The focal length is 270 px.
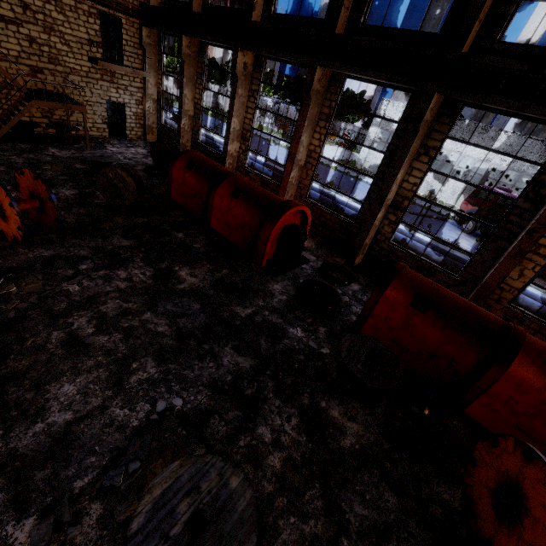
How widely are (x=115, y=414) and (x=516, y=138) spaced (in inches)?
1381

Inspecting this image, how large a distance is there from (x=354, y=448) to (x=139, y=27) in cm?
2361

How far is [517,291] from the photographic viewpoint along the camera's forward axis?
9070 mm

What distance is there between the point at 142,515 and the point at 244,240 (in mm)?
8125

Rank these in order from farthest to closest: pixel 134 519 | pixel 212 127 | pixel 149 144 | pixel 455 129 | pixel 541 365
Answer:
pixel 212 127
pixel 455 129
pixel 149 144
pixel 541 365
pixel 134 519

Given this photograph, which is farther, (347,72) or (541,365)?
(347,72)

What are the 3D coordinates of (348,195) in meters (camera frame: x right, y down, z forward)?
(3.32, -3.39, 11.99)

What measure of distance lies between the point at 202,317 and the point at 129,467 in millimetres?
3661

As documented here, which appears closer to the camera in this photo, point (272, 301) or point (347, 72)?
point (272, 301)

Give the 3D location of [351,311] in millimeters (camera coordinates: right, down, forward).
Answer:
(2656, 1306, 9188)

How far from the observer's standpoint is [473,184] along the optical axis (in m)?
9.06

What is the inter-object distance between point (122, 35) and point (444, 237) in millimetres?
24859

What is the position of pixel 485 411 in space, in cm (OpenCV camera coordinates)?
(500, 326, 642)

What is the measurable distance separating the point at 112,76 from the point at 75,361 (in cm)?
1905

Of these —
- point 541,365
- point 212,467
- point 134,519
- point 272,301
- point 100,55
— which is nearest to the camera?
point 134,519

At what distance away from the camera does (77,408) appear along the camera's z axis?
15.9ft

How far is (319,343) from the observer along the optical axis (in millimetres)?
7594

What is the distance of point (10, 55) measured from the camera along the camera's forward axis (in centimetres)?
1361

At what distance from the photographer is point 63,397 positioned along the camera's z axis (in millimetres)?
4941

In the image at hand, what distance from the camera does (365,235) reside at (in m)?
11.1

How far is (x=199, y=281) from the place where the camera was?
862 centimetres

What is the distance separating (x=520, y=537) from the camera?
4051 mm

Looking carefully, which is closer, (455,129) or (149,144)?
(149,144)
